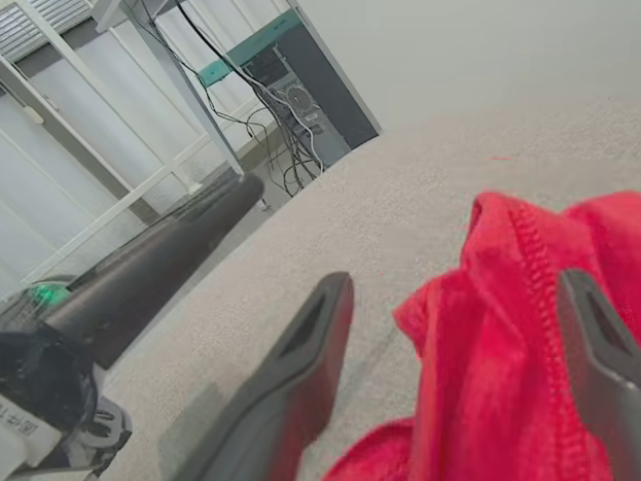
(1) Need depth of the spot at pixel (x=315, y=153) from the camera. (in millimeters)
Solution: 1612 millimeters.
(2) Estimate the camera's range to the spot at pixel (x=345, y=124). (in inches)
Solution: 61.1 inches.
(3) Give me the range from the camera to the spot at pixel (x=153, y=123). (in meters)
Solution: 2.297 meters.
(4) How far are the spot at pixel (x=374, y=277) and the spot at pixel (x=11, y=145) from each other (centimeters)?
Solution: 217.2 centimeters.
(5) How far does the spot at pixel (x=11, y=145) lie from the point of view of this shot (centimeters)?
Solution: 213.9 centimeters.
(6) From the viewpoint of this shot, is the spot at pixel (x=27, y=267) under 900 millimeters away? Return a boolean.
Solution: False
